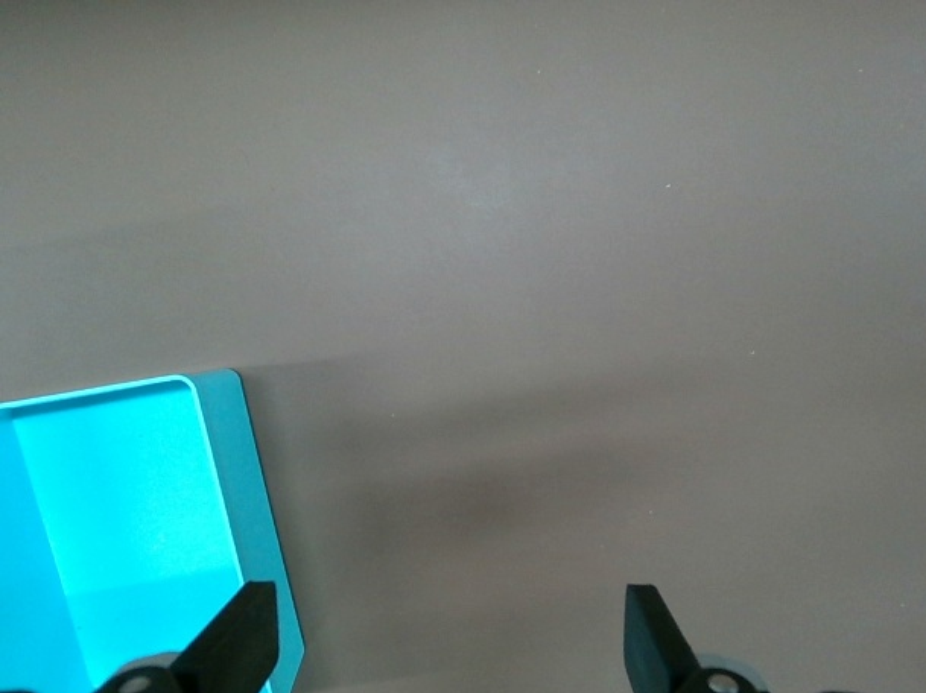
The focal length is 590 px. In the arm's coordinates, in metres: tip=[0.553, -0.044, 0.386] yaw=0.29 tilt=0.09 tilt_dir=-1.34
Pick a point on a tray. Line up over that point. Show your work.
Tray: at (251, 487)
Spot straight below the gripper: (482, 363)
Error right in the picture ≈ -0.210 m
Error up in the picture ≈ -0.102 m
Picture right, in the arm's axes = (cos(yaw), sin(yaw)) = (cos(0.29), sin(0.29)) = (0.958, 0.286)
Picture up, in the arm's axes = (-sin(yaw), cos(yaw)) = (-0.286, 0.958)
Move = error right * picture right + error up * picture up = -0.210 * (0.958, 0.286) + (-0.102) * (-0.286, 0.958) = (-0.172, -0.158) m
Target = tip + move = (0.553, -0.044) + (-0.172, -0.158) = (0.381, -0.202) m
Distance to move = sqrt((-0.172)^2 + (-0.158)^2) = 0.234 m
Lined up before the move (within 0.02 m)? 0.234 >= 0.02, so no
